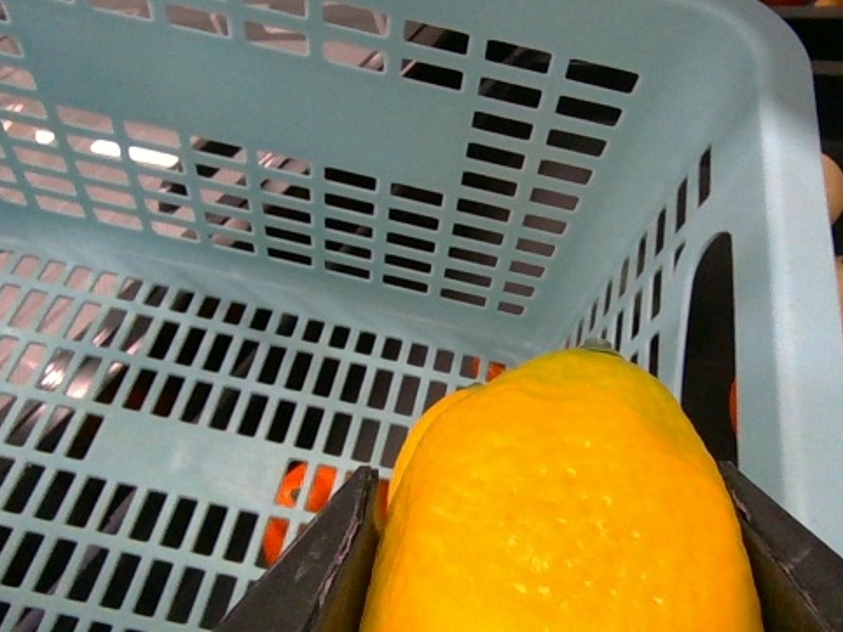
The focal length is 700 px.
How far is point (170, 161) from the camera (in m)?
0.313
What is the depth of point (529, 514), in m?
0.074
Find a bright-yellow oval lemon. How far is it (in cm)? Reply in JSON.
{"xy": [557, 592], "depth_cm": 7.0}
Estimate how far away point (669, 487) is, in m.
0.078
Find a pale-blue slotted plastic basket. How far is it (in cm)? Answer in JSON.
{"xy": [358, 51], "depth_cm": 25.9}
